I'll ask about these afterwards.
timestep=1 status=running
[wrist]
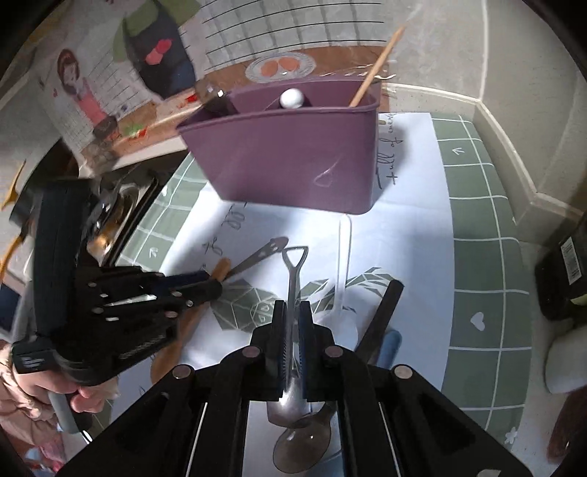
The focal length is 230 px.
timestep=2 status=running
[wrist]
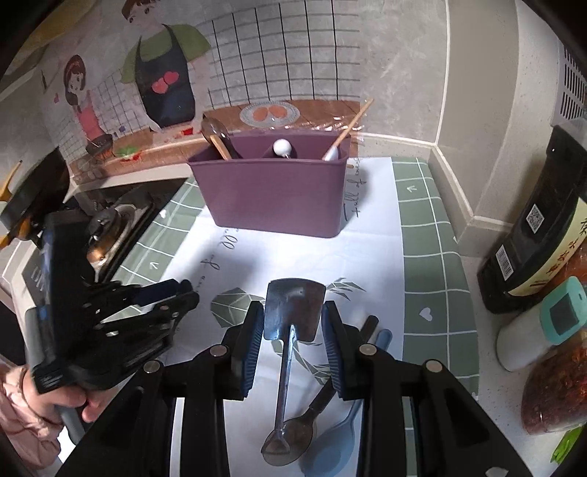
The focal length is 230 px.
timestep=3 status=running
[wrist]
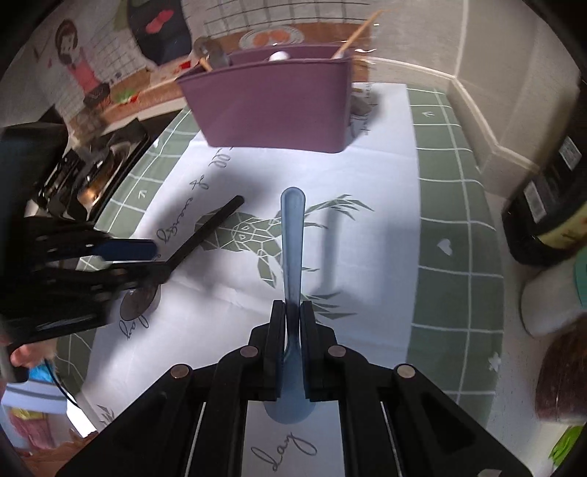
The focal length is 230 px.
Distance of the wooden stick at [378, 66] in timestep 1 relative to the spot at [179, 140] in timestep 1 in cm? 44.2 centimetres
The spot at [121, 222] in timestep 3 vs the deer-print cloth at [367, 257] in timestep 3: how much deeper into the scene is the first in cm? 5.8 centimetres
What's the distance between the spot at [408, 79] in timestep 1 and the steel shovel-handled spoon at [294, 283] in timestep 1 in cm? 32.1 centimetres
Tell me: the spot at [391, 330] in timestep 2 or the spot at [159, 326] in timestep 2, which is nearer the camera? the spot at [159, 326] in timestep 2
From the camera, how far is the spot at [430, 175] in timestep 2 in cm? 30.7 centimetres
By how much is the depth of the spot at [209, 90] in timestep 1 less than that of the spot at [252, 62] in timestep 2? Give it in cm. 9.2 centimetres
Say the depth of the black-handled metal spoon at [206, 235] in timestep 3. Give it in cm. 20.5 centimetres
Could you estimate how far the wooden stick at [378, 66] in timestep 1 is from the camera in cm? 13.1 centimetres
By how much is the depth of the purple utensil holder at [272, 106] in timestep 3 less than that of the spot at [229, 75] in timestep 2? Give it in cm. 12.4 centimetres
